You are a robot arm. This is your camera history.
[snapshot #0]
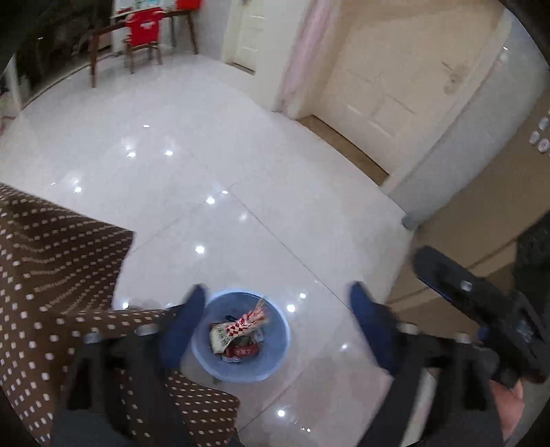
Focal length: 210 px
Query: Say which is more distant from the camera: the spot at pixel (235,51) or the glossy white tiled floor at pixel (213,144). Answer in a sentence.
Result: Of the spot at pixel (235,51) and the glossy white tiled floor at pixel (213,144), the one sitting further away is the spot at pixel (235,51).
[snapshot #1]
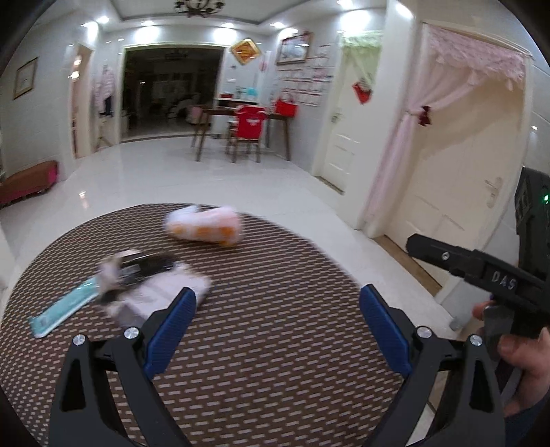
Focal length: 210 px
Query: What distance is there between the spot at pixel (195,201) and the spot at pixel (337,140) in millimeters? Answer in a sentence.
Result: As the crow flies, the spot at pixel (195,201) to the spot at pixel (337,140) is 1898 millimetres.
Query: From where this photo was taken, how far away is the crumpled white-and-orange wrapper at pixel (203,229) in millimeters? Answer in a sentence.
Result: From where the picture was taken, the crumpled white-and-orange wrapper at pixel (203,229) is about 271 millimetres away.
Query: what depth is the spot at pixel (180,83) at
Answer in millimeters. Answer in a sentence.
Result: From the lens, the spot at pixel (180,83) is about 3782 millimetres away.
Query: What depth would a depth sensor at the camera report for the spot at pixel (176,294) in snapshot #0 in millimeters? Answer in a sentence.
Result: Relative to the camera, the spot at pixel (176,294) in snapshot #0 sits at a depth of 689 millimetres.
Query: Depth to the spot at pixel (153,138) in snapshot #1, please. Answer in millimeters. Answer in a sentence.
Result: Seen from the camera, the spot at pixel (153,138) in snapshot #1 lies at a depth of 3522 millimetres.
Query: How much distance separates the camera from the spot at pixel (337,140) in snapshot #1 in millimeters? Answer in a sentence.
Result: Looking through the camera, the spot at pixel (337,140) in snapshot #1 is about 2492 millimetres away.
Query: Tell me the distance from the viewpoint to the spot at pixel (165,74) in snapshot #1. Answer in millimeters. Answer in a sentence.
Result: The spot at pixel (165,74) in snapshot #1 is at a depth of 3452 millimetres.
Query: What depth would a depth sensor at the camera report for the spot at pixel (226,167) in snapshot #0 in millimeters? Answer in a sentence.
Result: Looking through the camera, the spot at pixel (226,167) in snapshot #0 is about 1039 millimetres away.
